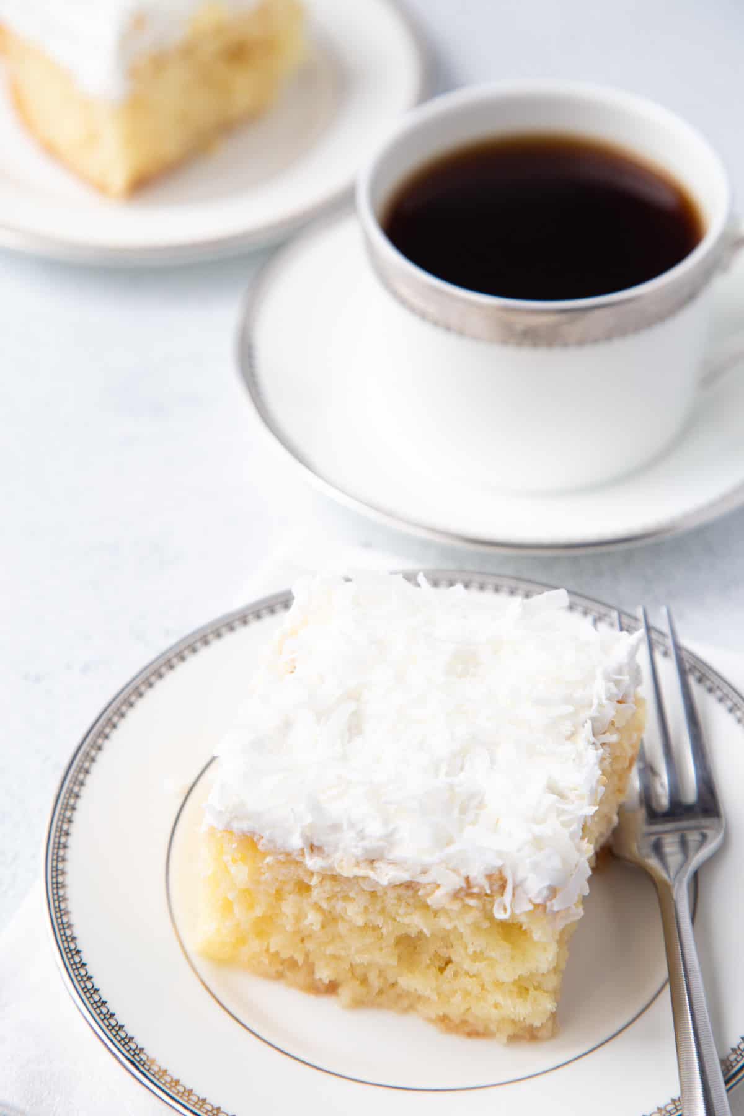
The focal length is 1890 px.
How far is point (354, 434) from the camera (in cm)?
44.8
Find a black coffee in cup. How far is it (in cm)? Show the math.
Position in the image: (544, 219)
Opposite edges: (385, 217), (702, 221)
Span in pixels = √((702 - 385)² + (221 - 217)²) = 317 px
Physical span ≈ 7.4 cm
Depth = focal length × physical span / span in pixels = 1890 × 7.4 / 317 = 44.1 cm
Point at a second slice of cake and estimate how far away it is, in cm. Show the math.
Position in the image: (421, 799)
Opposite edges: (314, 990), (531, 598)
Span in pixels = √((531 - 314)² + (990 - 598)²) = 448 px
Physical span ≈ 7.9 cm
Depth = focal length × physical span / span in pixels = 1890 × 7.9 / 448 = 33.3 cm
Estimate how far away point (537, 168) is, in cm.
45.7
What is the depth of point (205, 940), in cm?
34.3
